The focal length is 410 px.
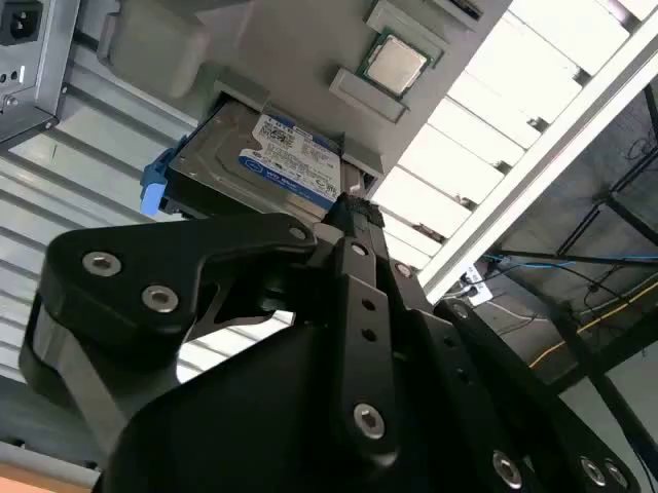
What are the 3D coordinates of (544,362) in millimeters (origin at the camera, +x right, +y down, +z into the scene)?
(859, 465, 1598)

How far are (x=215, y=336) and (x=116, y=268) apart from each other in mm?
383

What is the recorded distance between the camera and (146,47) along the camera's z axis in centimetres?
14.8

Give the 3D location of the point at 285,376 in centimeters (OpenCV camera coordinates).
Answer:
(-0.8, 2.4, 7.4)

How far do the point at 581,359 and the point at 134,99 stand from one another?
1319 mm

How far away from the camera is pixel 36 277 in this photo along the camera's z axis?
396mm

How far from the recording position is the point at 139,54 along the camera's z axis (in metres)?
0.150

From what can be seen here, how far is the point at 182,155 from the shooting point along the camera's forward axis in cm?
17.3

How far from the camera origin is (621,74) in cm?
28.5

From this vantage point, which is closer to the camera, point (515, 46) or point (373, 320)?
point (373, 320)

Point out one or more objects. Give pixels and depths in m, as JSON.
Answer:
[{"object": "disk", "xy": [277, 159], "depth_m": 0.224}, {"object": "small silver processor chip", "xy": [395, 63], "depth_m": 0.269}]

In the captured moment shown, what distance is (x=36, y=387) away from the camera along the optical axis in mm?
80

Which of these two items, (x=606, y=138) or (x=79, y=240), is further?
(x=606, y=138)

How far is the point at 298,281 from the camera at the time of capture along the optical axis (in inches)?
4.25

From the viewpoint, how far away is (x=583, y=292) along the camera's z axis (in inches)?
55.30

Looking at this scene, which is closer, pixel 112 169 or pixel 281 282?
pixel 281 282

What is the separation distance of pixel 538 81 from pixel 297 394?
0.305m

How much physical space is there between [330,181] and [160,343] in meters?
0.182
